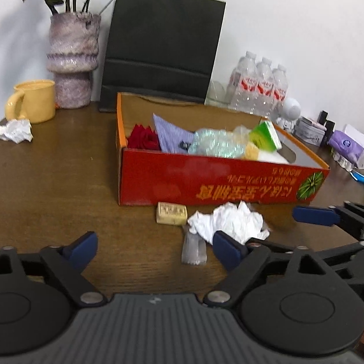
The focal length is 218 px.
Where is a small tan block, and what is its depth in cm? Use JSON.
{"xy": [171, 213], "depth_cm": 22.7}
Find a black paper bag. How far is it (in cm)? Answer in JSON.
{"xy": [161, 44], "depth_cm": 43.0}
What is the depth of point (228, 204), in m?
0.218
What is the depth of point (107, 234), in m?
0.205
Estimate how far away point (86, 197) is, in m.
0.244
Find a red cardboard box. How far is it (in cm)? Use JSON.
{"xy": [218, 181], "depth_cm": 23.9}
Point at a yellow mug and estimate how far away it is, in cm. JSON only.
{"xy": [33, 101], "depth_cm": 37.0}
